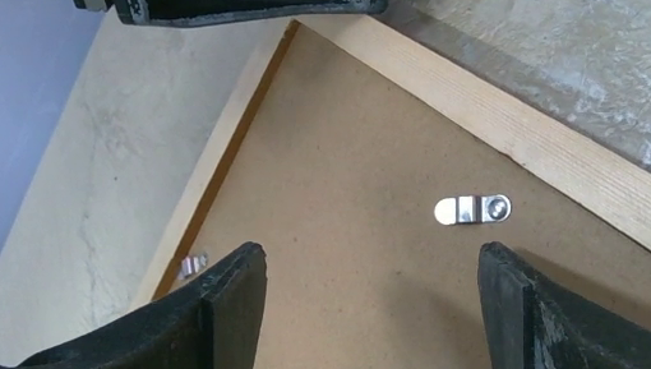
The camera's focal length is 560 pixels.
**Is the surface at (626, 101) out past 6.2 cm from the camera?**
yes

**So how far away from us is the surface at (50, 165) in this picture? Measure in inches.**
17.2 in

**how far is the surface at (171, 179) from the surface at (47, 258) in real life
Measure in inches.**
6.5 in

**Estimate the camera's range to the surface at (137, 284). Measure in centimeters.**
31.3 cm

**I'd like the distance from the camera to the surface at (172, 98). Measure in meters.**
0.320 m

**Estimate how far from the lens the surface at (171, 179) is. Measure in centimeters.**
30.5 cm

